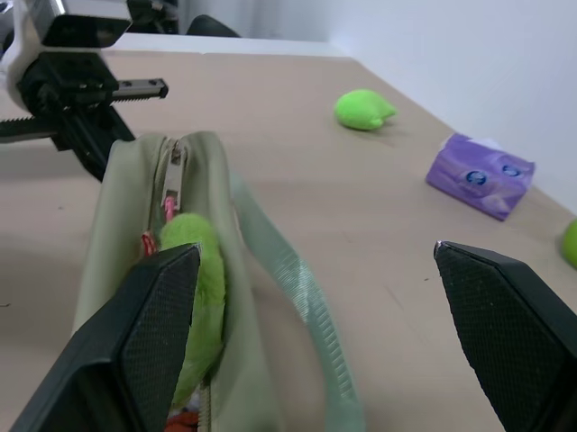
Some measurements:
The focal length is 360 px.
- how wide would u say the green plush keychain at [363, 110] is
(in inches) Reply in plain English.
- The span of the green plush keychain at [363, 110] from edge to edge is 3.1 inches.
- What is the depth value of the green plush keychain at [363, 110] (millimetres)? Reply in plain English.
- The camera is separated from the green plush keychain at [363, 110] by 564 millimetres.
